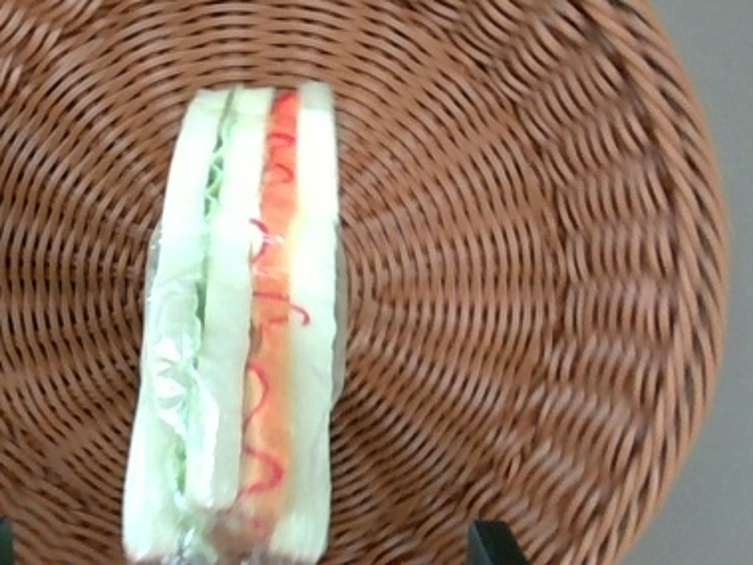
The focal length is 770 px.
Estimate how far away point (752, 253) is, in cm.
29.5
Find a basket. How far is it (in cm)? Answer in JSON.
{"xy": [438, 265], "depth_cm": 27.8}
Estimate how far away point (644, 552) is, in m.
0.313
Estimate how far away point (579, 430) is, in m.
0.269
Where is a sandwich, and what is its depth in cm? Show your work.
Pixel: (237, 347)
Endpoints: (143, 340), (342, 358)
Size in the image = sqrt((342 - 143)^2 + (358 - 340)^2) = 200 px
Actual size ≈ 5.0 cm
Depth = focal length * actual size / size in the image = 770 * 5.0 / 200 = 19.2 cm
